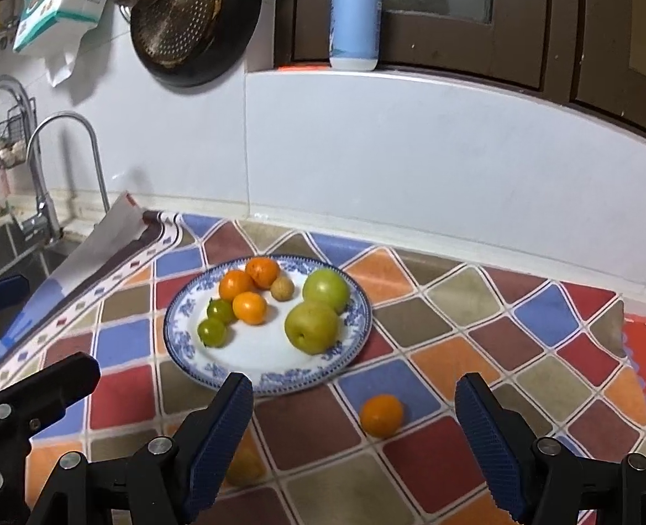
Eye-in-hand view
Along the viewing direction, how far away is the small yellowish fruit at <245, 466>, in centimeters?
I'd say 19.3 cm.
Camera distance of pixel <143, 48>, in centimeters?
The camera is 36.2 cm from pixel <143, 48>.
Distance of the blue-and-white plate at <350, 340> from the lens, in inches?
Depth: 12.3 in.
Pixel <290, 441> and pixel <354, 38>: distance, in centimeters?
Around 41.0 cm.
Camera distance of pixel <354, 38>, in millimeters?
332 mm or so.
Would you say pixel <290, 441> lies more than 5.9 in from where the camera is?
Yep
